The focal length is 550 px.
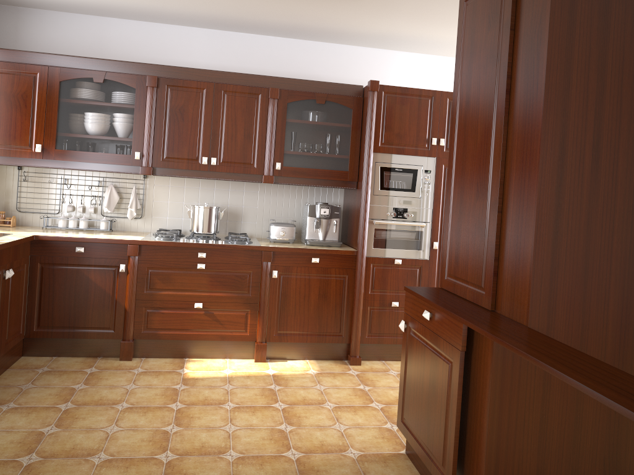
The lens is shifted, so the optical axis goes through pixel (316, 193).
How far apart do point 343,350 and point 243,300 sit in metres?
0.83

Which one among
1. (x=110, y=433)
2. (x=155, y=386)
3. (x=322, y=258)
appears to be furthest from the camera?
(x=322, y=258)

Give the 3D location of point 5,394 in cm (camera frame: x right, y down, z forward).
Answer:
(-169, 109, 297)

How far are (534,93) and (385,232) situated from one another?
7.10ft

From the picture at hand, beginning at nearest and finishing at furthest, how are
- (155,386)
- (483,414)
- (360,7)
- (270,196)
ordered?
(483,414) → (155,386) → (360,7) → (270,196)

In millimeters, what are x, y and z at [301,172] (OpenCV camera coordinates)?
(-115, -158, 4003)

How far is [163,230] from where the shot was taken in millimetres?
4088

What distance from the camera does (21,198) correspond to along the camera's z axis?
13.5 ft

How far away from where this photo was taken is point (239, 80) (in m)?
3.94

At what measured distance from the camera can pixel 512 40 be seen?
2127 millimetres

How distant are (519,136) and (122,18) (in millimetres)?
3321

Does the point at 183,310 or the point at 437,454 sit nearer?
the point at 437,454

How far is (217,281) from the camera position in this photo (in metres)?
3.80

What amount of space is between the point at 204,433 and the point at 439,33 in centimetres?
308

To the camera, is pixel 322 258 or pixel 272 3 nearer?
pixel 272 3

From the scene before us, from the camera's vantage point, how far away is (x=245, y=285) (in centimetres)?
383

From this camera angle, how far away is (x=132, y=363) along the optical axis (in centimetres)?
361

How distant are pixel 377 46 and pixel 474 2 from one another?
2.08 meters

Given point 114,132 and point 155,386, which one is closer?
point 155,386

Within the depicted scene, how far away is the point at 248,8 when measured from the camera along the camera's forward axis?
377 cm

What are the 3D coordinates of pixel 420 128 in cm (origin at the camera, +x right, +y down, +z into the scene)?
(77, -48, 404)

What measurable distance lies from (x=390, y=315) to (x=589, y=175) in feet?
7.65

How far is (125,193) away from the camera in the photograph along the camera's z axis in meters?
4.23
